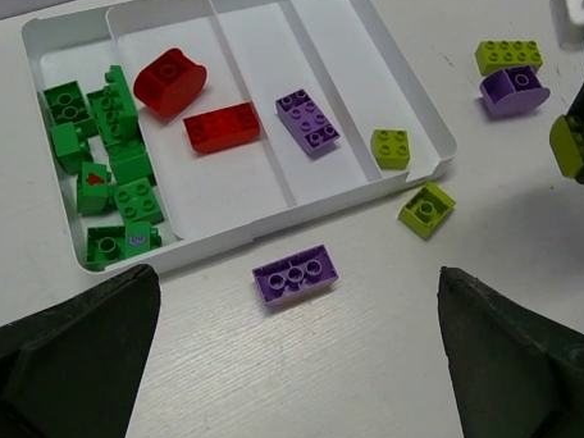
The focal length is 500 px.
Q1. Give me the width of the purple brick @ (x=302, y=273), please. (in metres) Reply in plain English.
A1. The purple brick @ (x=302, y=273) is roughly 0.033 m across.

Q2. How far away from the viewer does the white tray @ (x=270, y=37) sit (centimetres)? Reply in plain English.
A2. In this image, the depth of the white tray @ (x=270, y=37) is roughly 53.3 cm.

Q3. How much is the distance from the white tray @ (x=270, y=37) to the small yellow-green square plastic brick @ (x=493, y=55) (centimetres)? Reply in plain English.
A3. A straight line from the white tray @ (x=270, y=37) to the small yellow-green square plastic brick @ (x=493, y=55) would be 23.8 cm long.

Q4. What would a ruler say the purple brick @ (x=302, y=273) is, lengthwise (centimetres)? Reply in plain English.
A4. The actual length of the purple brick @ (x=302, y=273) is close to 6.3 cm.

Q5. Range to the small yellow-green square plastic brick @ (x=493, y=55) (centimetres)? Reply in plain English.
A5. The depth of the small yellow-green square plastic brick @ (x=493, y=55) is 53.2 cm.

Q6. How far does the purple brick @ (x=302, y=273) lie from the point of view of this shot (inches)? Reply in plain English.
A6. The estimated depth of the purple brick @ (x=302, y=273) from the camera is 16.1 in.

